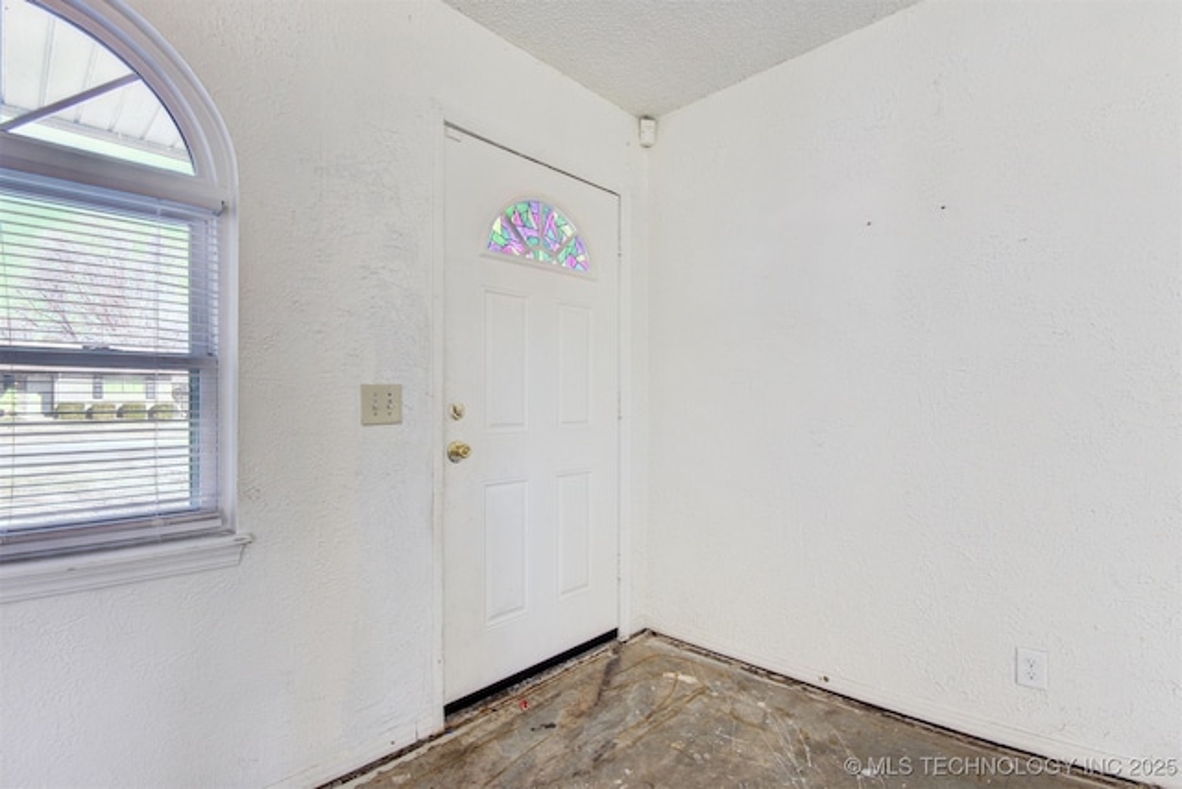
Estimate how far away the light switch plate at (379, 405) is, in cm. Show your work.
Edges: (380, 383), (380, 425)
Physical span ≈ 12.9 cm
Span in pixels = 425 - 383 = 42 px
Focal length ≈ 540 px
Distance from the camera = focal length × physical span / span in pixels = 540 × 12.9 / 42 = 165.9 cm
